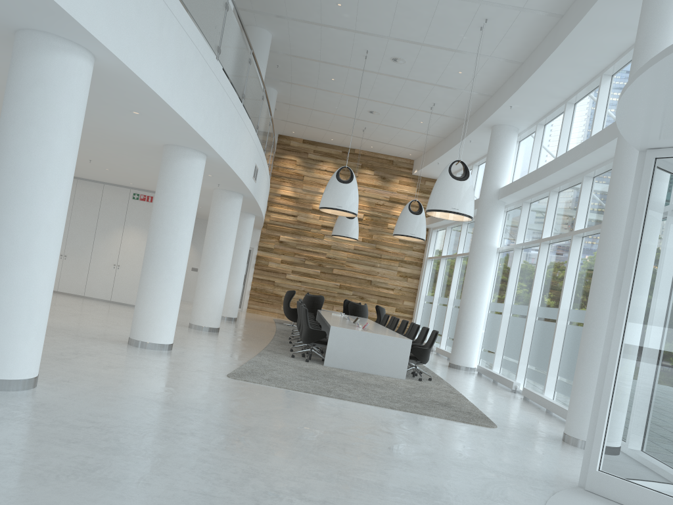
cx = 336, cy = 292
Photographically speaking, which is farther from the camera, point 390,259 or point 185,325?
point 390,259

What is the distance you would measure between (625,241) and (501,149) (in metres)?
9.66

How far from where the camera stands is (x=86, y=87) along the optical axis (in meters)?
5.31

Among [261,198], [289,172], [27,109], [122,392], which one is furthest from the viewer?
[289,172]

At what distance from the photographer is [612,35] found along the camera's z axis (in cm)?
928

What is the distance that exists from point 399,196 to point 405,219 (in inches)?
266

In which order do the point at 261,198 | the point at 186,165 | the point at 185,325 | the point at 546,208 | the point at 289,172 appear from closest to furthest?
the point at 186,165
the point at 546,208
the point at 185,325
the point at 261,198
the point at 289,172

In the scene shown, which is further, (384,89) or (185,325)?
(384,89)

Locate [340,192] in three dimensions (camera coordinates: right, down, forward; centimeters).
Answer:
(8, -217, 1260)

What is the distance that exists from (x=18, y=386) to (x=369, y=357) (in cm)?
635

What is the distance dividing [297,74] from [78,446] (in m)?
13.0

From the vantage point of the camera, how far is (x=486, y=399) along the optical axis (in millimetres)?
10005

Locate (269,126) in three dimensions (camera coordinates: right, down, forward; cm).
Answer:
(-159, -396, 1388)

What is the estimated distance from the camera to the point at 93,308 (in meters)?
13.3

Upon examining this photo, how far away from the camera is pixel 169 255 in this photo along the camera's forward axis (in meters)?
8.80

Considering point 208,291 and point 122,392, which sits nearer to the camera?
point 122,392

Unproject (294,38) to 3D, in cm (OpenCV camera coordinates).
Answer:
(-92, -562, 1289)

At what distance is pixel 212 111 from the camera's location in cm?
817

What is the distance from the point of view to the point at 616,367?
521cm

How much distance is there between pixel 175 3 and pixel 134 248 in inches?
392

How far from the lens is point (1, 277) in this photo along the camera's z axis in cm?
498

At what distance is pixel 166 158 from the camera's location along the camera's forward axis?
347 inches

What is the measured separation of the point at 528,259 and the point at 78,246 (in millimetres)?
11333
